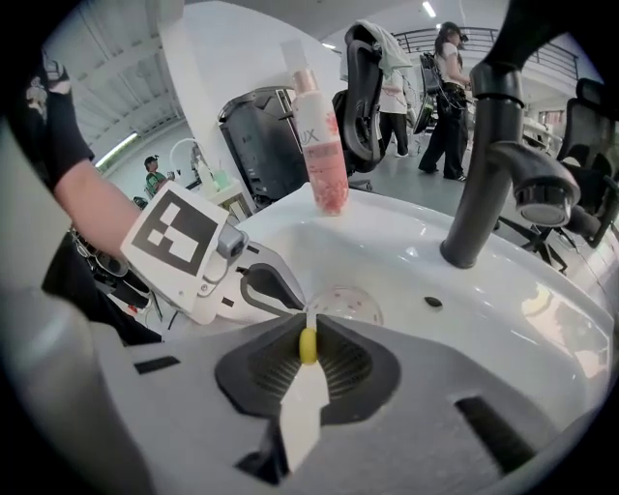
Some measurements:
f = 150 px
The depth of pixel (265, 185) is 127 centimeters.
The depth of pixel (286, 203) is 32 centimeters.
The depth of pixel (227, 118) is 93 centimeters.
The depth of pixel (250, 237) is 26 centimeters.
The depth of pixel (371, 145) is 72 centimeters.
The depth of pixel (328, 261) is 24 centimeters.
